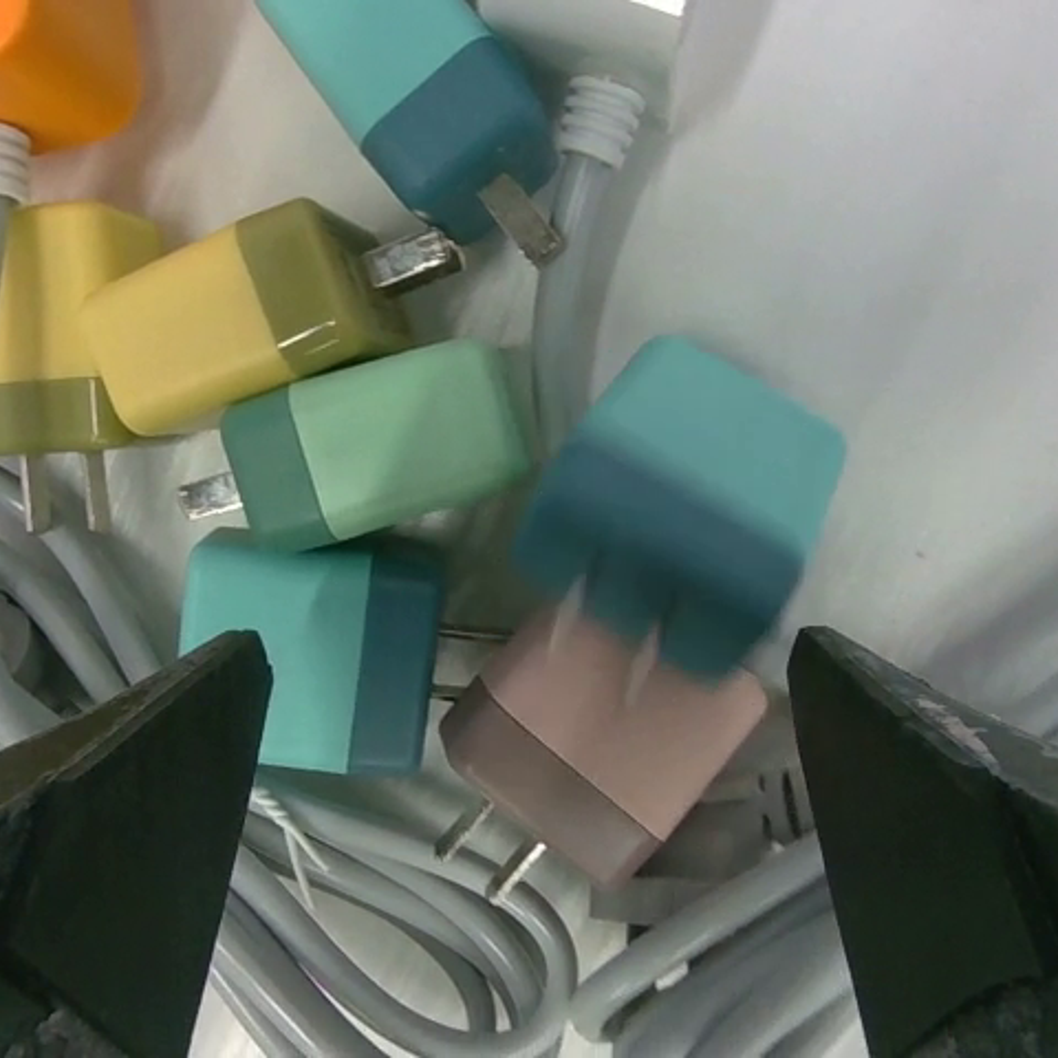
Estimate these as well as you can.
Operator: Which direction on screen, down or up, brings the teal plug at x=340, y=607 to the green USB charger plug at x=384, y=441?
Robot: Up
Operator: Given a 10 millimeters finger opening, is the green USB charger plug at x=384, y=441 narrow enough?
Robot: Nope
